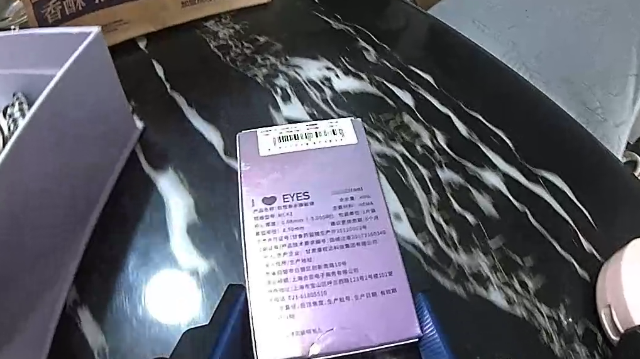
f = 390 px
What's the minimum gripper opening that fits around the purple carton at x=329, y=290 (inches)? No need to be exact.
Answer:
2 in
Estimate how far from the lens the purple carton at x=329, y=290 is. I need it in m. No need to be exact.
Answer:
0.11 m
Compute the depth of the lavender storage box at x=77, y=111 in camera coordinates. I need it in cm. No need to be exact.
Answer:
12 cm
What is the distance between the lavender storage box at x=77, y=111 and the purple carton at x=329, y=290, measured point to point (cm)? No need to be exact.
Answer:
11 cm
